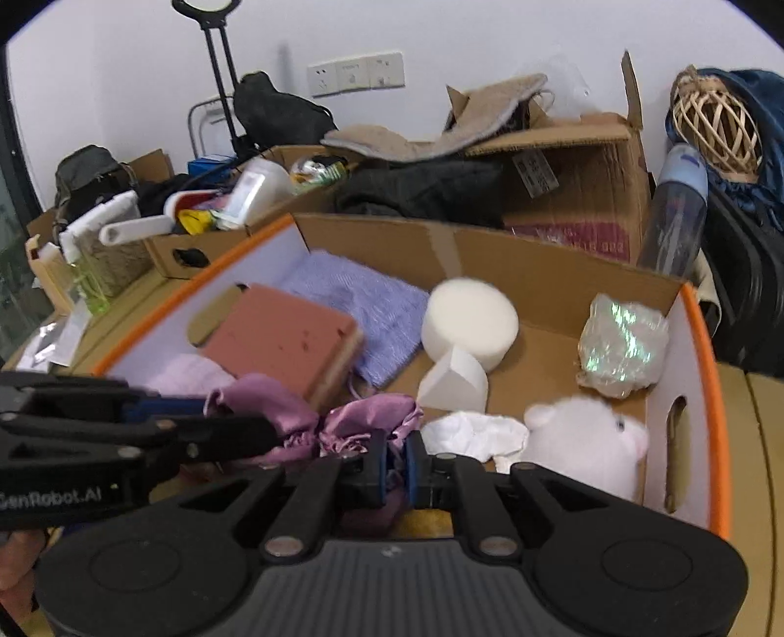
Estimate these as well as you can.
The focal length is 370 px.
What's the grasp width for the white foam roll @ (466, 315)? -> Best guess: 0.059 metres.
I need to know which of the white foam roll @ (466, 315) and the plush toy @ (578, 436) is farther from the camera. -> The white foam roll is more distant.
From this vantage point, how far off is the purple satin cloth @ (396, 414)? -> That's 0.148 metres.
